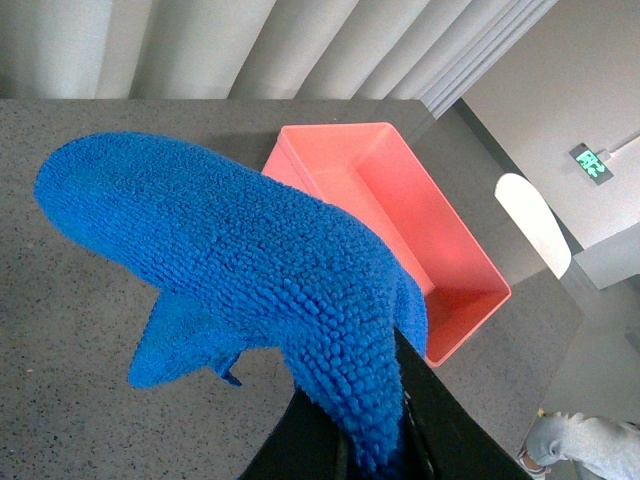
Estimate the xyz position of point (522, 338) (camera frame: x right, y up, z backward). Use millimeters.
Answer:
(373, -170, -731)

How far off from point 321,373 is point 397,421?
1.5 centimetres

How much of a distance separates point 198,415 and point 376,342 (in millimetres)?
347

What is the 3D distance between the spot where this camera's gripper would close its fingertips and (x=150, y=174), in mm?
68

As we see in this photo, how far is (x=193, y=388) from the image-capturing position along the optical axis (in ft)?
1.232

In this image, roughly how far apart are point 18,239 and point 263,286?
0.383m

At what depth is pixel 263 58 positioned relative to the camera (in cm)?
61.0

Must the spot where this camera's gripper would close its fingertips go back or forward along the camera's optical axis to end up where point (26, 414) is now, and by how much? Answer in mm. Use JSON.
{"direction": "forward", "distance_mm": 195}

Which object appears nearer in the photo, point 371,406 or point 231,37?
point 371,406

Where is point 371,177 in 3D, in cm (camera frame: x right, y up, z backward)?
(8.9, 11.9, -69.4)

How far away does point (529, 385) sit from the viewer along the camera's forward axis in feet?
2.178

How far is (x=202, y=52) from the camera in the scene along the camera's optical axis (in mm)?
532

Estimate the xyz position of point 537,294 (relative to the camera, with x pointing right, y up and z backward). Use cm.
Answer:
(47.0, -10.5, -85.8)

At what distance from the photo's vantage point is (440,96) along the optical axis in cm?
104.2

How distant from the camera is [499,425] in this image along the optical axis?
1.880ft

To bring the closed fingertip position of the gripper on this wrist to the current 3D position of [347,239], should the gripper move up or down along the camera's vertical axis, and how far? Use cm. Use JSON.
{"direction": "up", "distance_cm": 2.3}

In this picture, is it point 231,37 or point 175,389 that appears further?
point 231,37

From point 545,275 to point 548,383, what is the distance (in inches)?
12.67

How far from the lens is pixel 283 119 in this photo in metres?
0.693

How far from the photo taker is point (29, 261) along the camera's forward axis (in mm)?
354

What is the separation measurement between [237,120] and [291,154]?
0.643ft

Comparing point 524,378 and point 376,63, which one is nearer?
point 524,378

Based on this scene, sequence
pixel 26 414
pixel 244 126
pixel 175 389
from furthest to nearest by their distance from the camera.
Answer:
pixel 244 126, pixel 175 389, pixel 26 414

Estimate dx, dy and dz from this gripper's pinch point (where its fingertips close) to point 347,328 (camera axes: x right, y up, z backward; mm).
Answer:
(-4, 7, 30)

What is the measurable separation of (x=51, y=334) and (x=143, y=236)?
1.023ft

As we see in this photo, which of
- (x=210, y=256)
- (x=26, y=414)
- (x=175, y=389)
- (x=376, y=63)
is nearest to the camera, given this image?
(x=210, y=256)

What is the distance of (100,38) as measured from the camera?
412 mm
